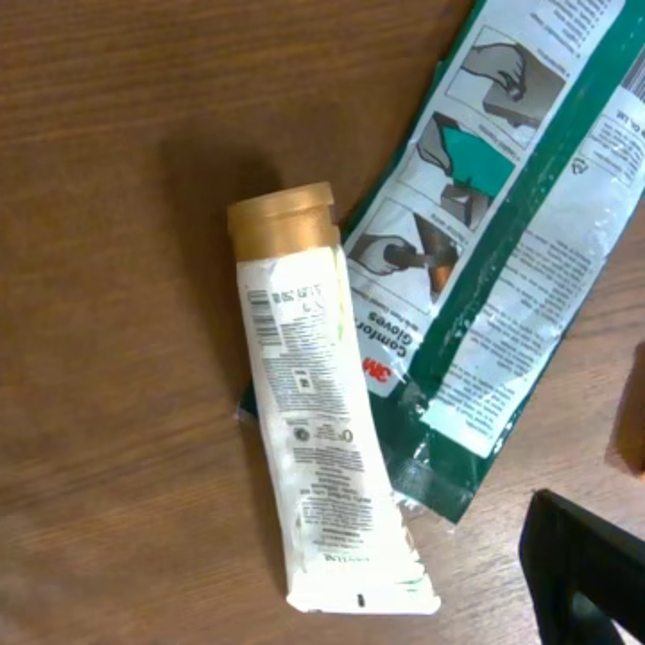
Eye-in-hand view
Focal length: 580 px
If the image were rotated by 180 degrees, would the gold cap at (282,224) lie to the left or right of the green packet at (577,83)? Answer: Right
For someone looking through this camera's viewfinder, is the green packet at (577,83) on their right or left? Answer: Right
